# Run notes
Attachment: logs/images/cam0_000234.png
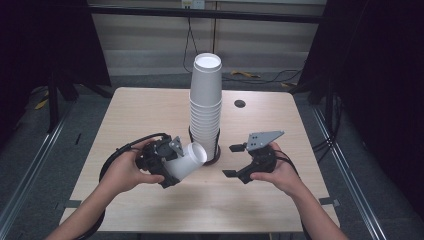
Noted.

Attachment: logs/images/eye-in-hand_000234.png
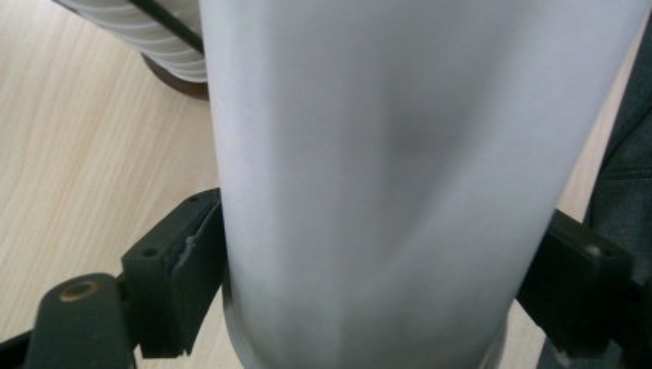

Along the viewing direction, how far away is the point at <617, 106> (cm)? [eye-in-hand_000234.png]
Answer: 20.8
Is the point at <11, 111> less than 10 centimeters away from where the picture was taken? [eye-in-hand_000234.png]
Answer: No.
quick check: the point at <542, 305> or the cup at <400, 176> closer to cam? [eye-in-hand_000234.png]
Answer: cup at <400, 176>
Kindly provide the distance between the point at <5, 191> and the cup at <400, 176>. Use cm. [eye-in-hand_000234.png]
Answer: 30.1
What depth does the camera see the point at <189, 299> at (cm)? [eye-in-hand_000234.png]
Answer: 6.3
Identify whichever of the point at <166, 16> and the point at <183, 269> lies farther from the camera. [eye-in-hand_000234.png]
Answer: point at <166, 16>
